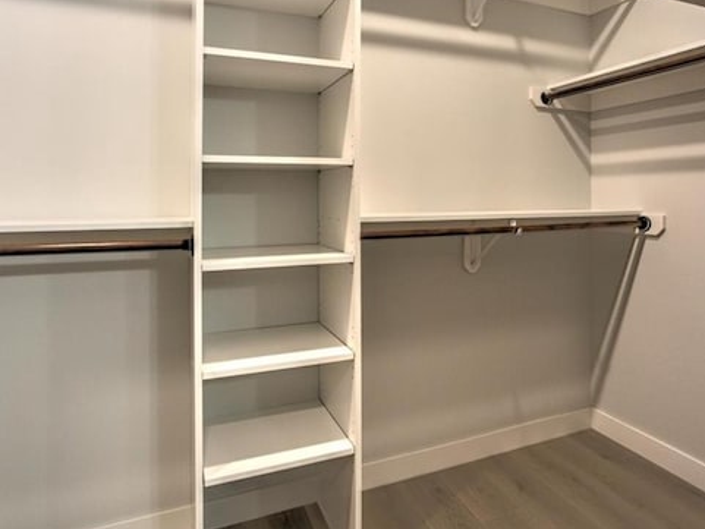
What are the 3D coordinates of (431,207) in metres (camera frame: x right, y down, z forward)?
(0.32, -0.23, 2.00)

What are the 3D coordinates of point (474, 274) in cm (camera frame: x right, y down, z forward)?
(52, 4, 212)

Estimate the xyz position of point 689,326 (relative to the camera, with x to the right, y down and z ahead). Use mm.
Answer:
(1316, 240, 1902)

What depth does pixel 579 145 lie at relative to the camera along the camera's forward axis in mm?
2272

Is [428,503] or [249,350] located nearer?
[249,350]

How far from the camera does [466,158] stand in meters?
2.04

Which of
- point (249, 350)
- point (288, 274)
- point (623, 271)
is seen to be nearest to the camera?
point (249, 350)

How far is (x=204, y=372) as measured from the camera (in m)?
1.36

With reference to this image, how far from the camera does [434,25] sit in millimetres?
1951

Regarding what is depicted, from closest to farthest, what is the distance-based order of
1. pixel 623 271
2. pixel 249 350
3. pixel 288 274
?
1. pixel 249 350
2. pixel 288 274
3. pixel 623 271

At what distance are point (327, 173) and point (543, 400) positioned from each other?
145cm

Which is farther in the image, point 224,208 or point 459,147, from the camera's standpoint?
point 459,147

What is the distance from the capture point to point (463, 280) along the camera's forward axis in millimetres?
2100

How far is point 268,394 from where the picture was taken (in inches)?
71.2

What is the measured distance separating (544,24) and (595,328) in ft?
4.65

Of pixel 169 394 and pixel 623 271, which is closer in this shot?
pixel 169 394

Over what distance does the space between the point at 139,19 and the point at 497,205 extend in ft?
4.82

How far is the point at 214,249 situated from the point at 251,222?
0.16 metres

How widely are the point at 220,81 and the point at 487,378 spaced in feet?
5.16

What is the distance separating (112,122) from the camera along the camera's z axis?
1.59 metres

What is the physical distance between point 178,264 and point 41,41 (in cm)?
75

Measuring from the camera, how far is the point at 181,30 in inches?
63.9

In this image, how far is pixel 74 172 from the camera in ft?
5.13
